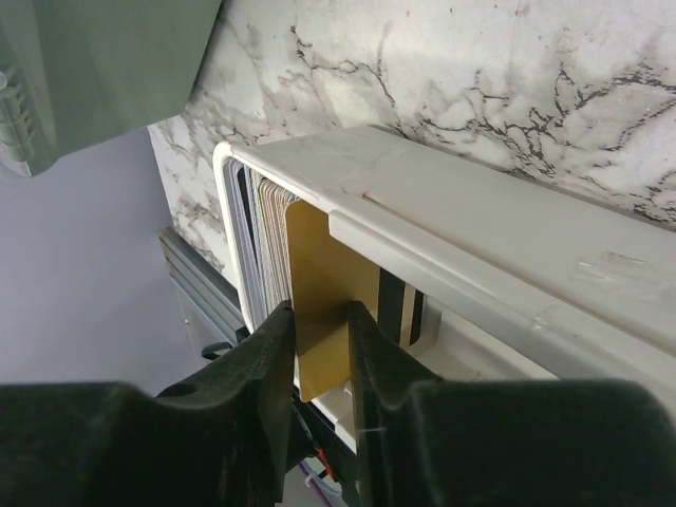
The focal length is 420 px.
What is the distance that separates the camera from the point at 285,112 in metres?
0.21

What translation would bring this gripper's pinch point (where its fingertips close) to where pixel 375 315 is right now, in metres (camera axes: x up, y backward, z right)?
(-0.002, -0.003, 0.018)

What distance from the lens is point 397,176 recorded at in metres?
0.12

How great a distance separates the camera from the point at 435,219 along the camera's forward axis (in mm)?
100

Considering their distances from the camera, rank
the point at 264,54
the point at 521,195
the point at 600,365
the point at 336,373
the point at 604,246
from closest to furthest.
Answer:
1. the point at 600,365
2. the point at 604,246
3. the point at 521,195
4. the point at 336,373
5. the point at 264,54

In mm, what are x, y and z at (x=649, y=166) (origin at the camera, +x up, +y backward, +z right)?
(22, -100, 75)

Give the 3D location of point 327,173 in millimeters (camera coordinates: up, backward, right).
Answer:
(24, -120, -4)

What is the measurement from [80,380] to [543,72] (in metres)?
0.61

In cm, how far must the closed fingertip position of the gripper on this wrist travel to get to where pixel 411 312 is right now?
3.9

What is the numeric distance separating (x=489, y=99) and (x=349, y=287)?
0.238 ft

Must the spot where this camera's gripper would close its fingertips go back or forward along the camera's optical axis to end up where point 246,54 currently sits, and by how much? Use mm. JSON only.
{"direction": "forward", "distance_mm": 64}

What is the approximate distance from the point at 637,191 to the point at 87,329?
1.842 feet

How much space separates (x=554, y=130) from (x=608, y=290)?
0.173ft

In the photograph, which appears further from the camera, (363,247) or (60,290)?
(60,290)

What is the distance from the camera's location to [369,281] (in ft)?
0.47

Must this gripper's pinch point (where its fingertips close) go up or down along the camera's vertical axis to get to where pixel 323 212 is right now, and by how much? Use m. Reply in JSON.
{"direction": "up", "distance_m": 0.032}

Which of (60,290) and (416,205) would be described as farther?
(60,290)

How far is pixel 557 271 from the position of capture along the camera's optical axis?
8.5 centimetres

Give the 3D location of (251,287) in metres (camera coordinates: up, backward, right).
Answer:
(-0.012, -0.162, -0.035)

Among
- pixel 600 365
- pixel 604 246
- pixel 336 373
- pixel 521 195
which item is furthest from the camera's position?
pixel 336 373

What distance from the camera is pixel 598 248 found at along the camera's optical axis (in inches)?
3.69

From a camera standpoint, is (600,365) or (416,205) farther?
(416,205)

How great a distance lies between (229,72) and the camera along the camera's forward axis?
0.763 ft

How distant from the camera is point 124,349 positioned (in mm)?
548

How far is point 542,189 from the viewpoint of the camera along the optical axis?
11.9cm

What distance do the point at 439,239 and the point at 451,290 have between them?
1.5cm

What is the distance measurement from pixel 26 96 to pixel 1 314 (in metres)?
0.37
